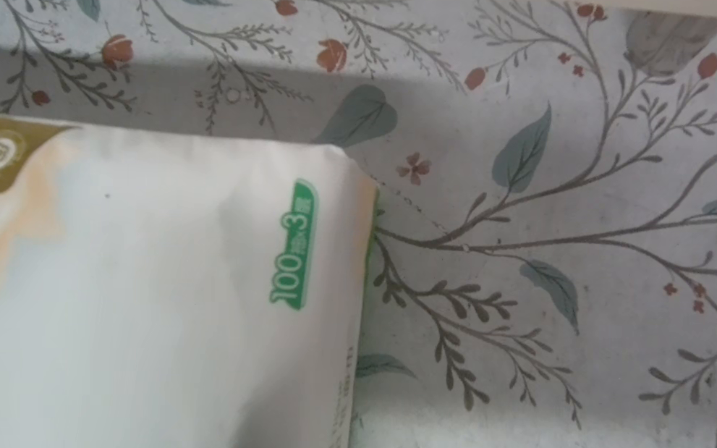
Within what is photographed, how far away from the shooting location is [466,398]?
15.9cm

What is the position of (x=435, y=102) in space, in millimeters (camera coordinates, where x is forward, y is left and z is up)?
(174, -29, 41)

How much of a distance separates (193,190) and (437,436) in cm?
10.4

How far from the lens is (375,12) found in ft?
0.600

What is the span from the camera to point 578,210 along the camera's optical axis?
159mm

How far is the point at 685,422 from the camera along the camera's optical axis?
14.4 centimetres

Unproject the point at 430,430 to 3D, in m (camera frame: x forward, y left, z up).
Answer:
(0.161, -0.025, -0.064)

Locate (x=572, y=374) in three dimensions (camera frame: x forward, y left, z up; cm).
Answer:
(15.3, -7.2, -4.7)

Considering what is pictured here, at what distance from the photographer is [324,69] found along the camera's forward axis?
0.184m

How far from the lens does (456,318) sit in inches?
6.42

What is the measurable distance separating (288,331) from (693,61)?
0.538 ft

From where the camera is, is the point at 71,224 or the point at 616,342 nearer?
the point at 71,224

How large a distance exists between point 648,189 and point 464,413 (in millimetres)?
97

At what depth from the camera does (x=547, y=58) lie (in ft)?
0.551

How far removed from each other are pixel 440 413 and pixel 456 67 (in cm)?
11.4

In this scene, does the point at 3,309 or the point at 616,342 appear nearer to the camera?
the point at 3,309

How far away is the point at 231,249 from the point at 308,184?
0.87 inches

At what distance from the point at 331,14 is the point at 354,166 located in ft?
0.277

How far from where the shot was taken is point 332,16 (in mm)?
186

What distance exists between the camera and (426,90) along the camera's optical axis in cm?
17.5
